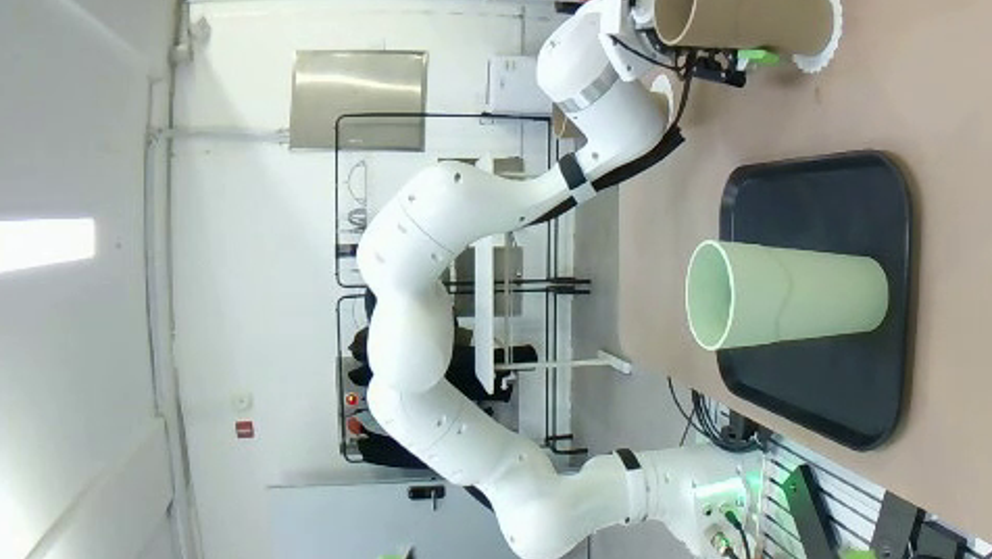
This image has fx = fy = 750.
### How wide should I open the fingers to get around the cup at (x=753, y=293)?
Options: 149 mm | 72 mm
72 mm

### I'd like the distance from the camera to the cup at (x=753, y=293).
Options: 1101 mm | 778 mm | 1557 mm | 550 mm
550 mm

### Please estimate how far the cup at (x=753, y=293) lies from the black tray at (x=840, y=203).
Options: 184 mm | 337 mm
184 mm

